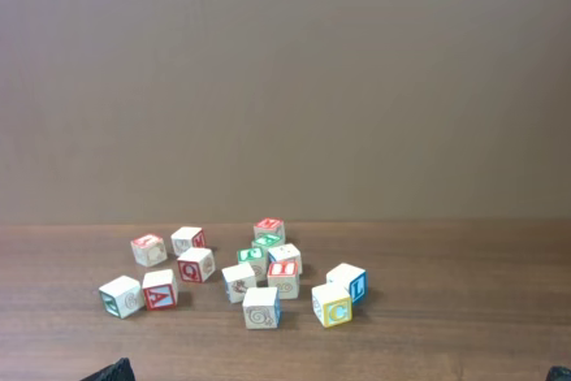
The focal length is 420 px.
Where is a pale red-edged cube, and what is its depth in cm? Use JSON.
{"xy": [195, 260], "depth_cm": 48.7}
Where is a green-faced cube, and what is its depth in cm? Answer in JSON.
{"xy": [251, 256], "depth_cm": 48.4}
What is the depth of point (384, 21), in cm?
52.1
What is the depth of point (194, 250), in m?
0.503
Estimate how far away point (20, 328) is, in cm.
43.0
